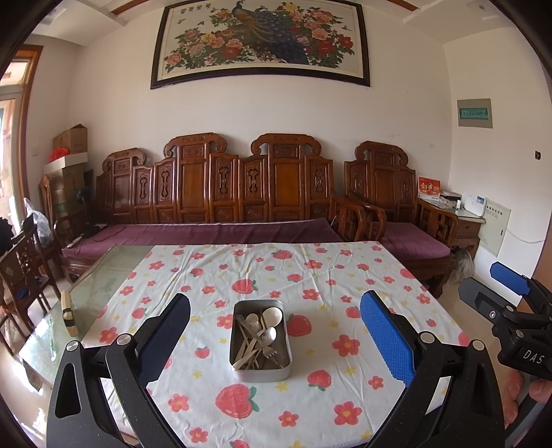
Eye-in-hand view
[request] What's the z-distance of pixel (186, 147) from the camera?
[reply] ~1.425 m
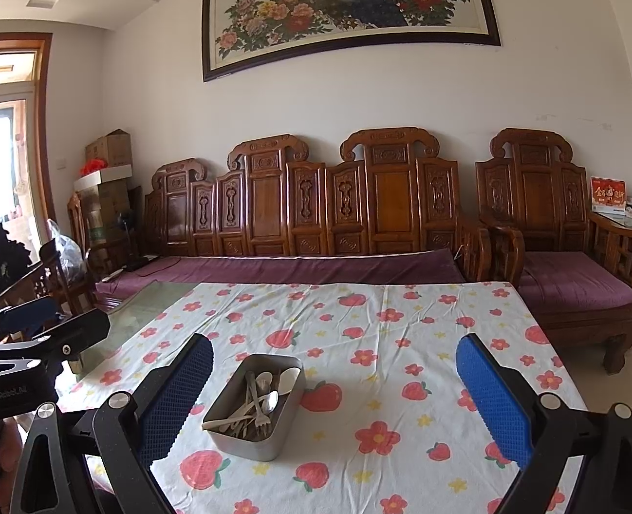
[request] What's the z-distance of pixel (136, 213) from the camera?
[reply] ~2.016 m
